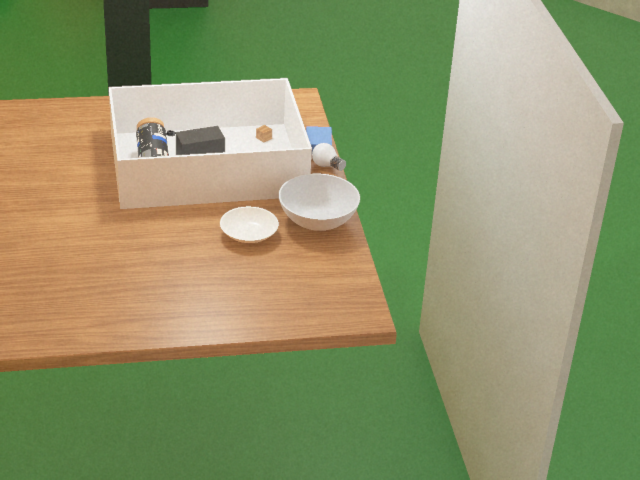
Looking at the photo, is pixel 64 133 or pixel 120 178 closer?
pixel 120 178

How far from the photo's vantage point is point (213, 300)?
245.5cm

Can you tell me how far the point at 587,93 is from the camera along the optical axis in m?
2.30

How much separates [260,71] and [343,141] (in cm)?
56.6

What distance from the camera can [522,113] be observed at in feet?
8.72

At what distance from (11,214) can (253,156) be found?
510 millimetres

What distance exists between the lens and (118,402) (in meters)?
3.38

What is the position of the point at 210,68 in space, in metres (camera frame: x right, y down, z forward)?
(-0.412, -0.646, 4.864)

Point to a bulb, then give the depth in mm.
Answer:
[327, 157], 2816 mm

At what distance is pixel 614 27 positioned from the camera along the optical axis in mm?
5313

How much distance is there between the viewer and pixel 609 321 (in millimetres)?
3756

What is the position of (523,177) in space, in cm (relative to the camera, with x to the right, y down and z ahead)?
(42.2, -12.9, 267.6)

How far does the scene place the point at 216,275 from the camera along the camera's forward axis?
251.8 centimetres

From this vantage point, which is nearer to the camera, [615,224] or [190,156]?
[190,156]

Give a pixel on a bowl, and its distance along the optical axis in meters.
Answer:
[249, 224], 2.654 meters

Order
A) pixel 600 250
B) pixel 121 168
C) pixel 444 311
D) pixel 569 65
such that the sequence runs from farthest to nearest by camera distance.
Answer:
pixel 600 250, pixel 444 311, pixel 121 168, pixel 569 65

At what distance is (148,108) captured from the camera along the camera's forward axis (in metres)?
2.89

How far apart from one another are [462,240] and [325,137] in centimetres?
49.0

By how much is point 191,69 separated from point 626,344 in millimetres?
2024
